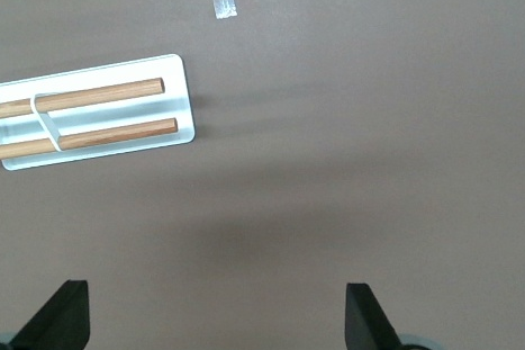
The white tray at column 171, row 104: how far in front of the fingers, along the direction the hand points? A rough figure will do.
~362 millimeters.
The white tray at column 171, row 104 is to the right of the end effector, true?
No.
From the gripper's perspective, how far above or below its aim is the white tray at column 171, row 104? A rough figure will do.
Up 57 millimeters.
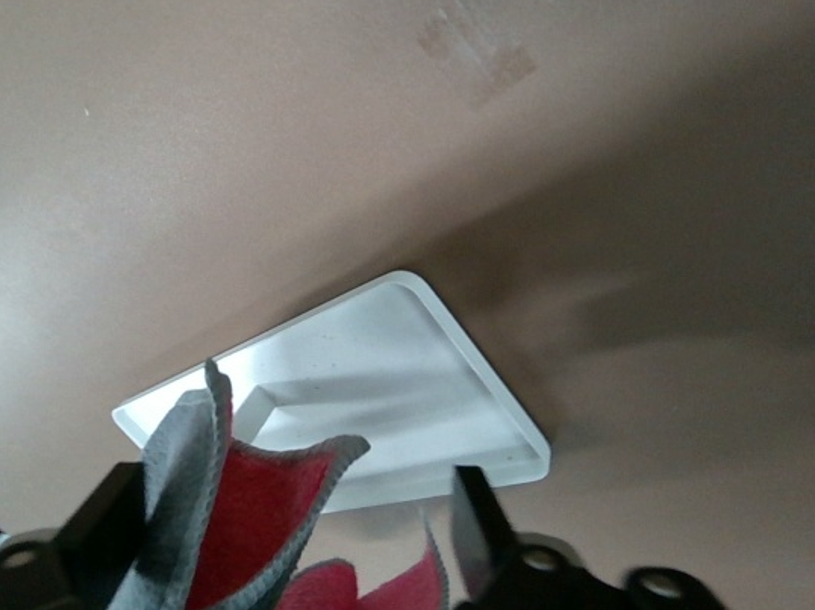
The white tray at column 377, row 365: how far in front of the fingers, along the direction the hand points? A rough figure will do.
~79 millimeters.
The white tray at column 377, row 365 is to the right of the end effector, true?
Yes.
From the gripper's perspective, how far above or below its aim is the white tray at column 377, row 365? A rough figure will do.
Up 12 millimeters.
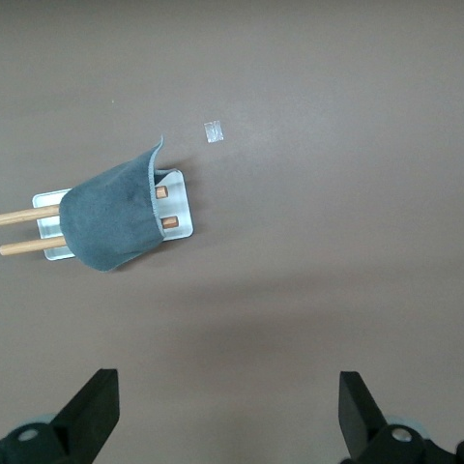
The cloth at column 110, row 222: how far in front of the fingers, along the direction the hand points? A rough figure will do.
~295 millimeters.
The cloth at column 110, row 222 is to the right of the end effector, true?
No.
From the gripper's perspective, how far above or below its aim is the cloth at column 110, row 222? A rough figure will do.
Up 53 millimeters.
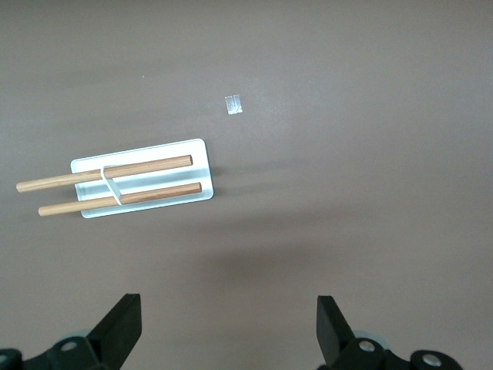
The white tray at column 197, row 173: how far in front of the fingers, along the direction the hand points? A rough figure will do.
~361 millimeters.
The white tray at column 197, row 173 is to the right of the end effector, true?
No.
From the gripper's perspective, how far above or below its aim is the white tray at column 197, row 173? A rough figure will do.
Up 57 millimeters.
